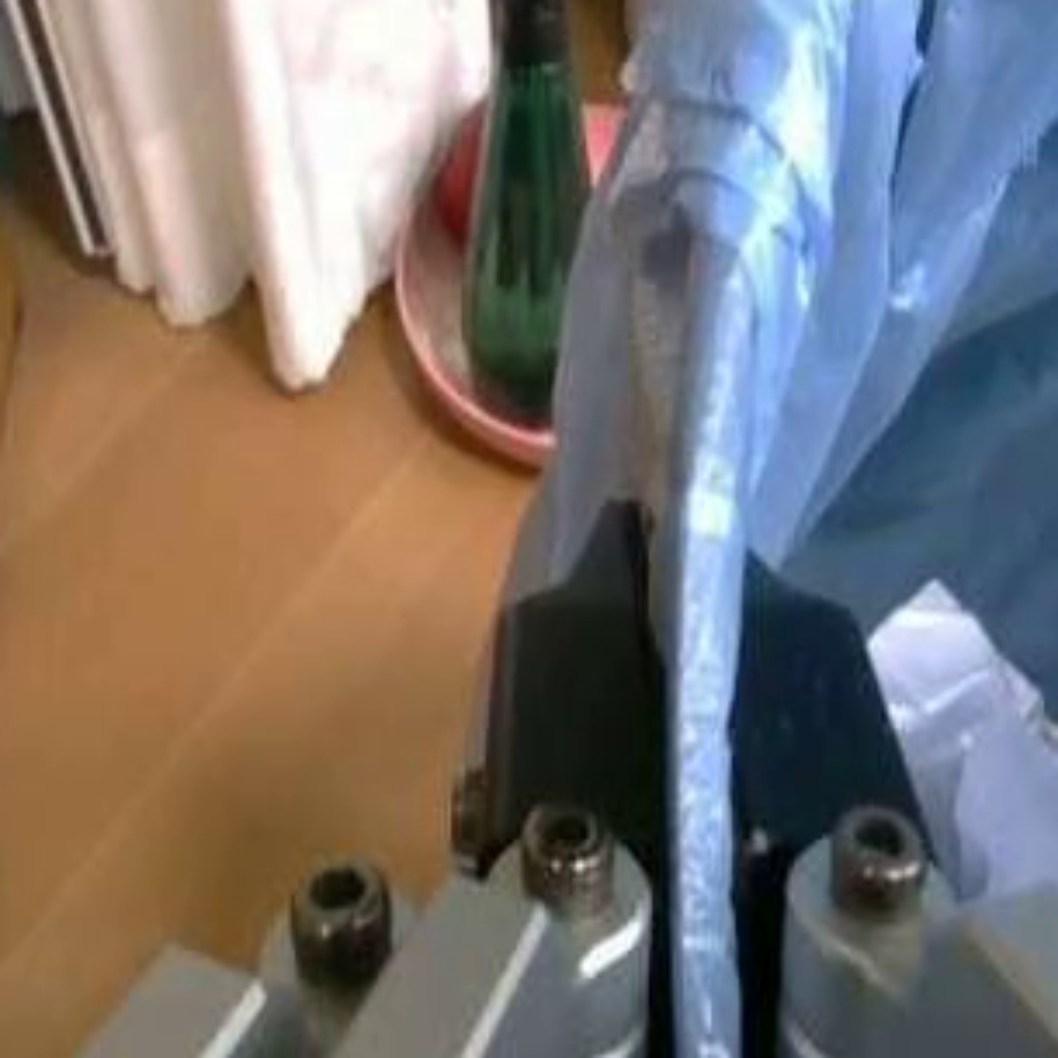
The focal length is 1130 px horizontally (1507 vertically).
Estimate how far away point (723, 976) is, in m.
0.09
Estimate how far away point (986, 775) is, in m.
0.26
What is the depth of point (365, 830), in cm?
54.8
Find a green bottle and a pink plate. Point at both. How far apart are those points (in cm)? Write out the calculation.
Green bottle: pixel (529, 199), depth ≈ 57.7 cm
Pink plate: pixel (428, 258), depth ≈ 69.6 cm
Difference in the image plane ≈ 6.6 cm
Depth difference = 69.6 − 57.7 = 11.9 cm
Distance = √(difference in the image plane² + depth difference²) = √(6.6² + 11.9²) = 13.6 cm
